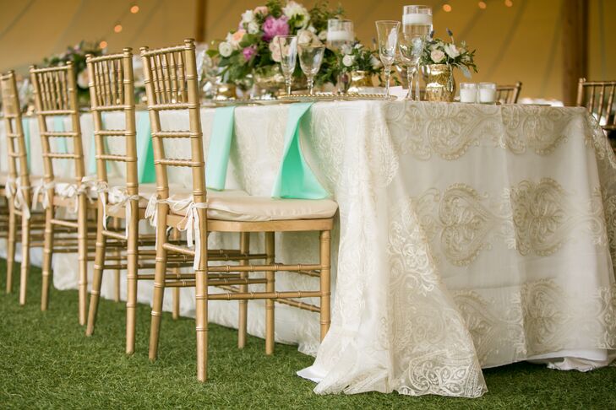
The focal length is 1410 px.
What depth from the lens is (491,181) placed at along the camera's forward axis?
426 centimetres

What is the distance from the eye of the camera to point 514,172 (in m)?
4.33

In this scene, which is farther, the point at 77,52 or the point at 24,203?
the point at 77,52

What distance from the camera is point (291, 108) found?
4.39 m

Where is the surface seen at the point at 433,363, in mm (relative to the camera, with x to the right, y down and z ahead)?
(345, 437, 3895)

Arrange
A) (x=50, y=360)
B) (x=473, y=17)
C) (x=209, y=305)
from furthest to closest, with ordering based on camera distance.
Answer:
(x=473, y=17)
(x=209, y=305)
(x=50, y=360)

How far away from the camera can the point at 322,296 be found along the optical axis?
417cm

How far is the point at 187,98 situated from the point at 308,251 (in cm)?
75

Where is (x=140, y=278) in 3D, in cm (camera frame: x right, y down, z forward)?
(-59, 26, 494)

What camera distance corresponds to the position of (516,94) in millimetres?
6961

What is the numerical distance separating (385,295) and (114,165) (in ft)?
9.92

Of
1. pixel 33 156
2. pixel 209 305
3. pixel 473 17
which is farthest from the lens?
pixel 473 17

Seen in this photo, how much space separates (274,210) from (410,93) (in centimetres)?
76

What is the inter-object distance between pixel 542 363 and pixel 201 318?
46.2 inches

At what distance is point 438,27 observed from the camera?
13.1m

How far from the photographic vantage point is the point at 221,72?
6.18 meters

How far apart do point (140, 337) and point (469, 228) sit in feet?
5.03

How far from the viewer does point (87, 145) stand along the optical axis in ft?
22.7

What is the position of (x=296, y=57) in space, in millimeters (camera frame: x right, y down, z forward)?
(-43, -541, 5180)

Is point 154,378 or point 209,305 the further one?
point 209,305

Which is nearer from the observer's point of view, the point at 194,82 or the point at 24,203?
the point at 194,82

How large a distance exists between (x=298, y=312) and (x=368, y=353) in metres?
1.12

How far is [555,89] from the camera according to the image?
42.6 ft
